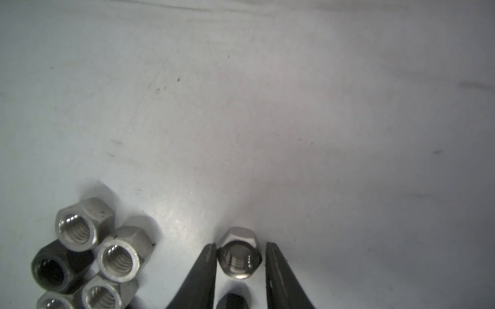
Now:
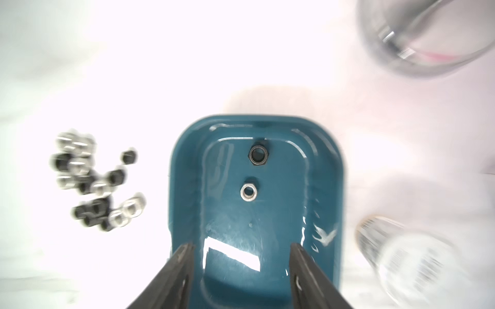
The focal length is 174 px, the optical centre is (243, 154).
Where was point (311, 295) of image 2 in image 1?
on the gripper
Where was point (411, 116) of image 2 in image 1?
out of view
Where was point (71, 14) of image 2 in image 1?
out of view
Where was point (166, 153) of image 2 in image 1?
out of view
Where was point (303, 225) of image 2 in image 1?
out of view
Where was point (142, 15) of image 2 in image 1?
out of view
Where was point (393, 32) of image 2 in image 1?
out of view
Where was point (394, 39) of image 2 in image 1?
out of view
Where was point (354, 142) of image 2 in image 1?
out of view
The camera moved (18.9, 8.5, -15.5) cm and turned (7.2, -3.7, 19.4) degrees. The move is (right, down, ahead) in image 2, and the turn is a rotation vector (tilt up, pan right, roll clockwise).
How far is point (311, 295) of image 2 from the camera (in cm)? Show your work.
Same point in image 1: it moves with the camera, so can't triangulate
Depth ~ 6.7 cm
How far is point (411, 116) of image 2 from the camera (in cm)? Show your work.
Same point in image 1: out of view, so can't triangulate
Depth ~ 20.5 cm
